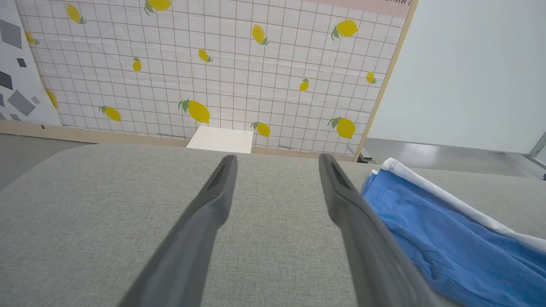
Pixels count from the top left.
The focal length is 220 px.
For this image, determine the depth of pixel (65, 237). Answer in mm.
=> 199 millimetres
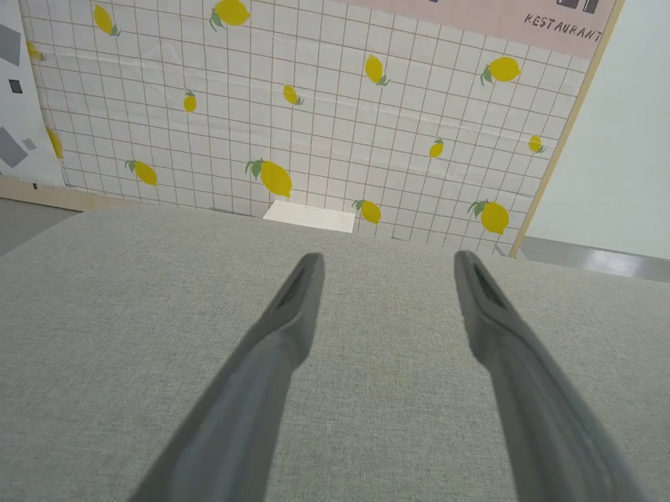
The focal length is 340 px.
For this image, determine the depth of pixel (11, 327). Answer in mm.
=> 248 millimetres
